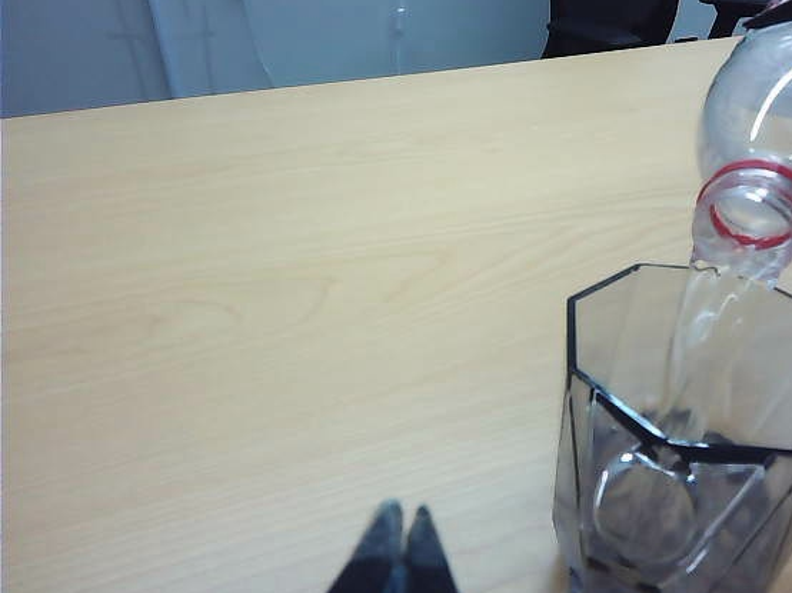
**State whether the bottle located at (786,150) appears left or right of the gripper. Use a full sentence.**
The lateral correction needed for the bottle located at (786,150) is to the right.

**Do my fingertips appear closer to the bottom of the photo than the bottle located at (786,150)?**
Yes.

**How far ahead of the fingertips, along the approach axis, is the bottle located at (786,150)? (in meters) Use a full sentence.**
Only counting the approach direction, the bottle located at (786,150) is forward of the fingertip plane by 0.122 m.

